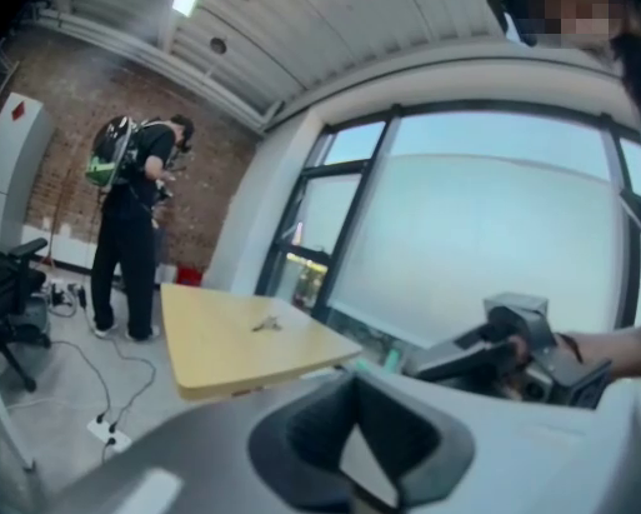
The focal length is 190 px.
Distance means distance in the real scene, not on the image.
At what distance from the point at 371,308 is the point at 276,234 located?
1371mm

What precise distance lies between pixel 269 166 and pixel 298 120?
2.282ft

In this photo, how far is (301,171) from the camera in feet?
7.015

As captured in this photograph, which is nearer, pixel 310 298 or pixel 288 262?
pixel 310 298

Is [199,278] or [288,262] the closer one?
[288,262]

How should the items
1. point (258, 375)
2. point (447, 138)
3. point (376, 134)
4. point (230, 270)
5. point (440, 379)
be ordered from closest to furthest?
point (440, 379) < point (258, 375) < point (447, 138) < point (376, 134) < point (230, 270)

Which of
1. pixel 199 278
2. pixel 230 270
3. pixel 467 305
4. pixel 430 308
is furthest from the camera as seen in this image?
pixel 199 278

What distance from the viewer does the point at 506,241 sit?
2.396 ft

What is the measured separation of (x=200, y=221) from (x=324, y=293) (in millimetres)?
2281

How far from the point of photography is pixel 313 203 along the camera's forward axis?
6.685ft

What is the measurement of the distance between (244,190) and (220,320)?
7.909ft

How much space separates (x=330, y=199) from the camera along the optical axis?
6.087 ft

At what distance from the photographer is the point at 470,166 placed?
969 mm

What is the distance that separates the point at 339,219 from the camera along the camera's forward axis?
5.584 feet

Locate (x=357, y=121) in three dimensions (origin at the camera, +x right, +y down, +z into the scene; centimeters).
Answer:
(36.3, -151.1, 186.7)

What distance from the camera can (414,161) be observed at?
1.280 m

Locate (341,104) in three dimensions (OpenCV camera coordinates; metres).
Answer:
(0.168, -1.640, 1.758)

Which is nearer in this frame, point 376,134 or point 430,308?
point 430,308

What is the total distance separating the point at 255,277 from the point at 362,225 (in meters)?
1.295

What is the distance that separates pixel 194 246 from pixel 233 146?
61.55 inches

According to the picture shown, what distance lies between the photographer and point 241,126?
261.9cm

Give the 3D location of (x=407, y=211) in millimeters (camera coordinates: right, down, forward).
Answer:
(594, -325, 1209)

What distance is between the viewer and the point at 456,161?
1.046 metres
